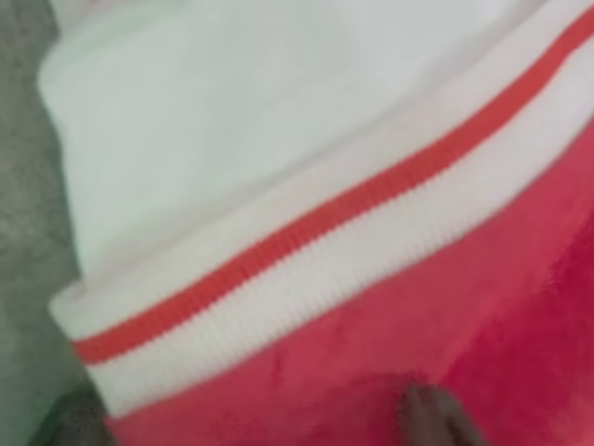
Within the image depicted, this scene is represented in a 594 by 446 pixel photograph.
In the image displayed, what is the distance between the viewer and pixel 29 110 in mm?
89

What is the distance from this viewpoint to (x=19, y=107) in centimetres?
8.9

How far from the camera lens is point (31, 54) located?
8.9 cm

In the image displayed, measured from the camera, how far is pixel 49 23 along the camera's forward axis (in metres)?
0.090
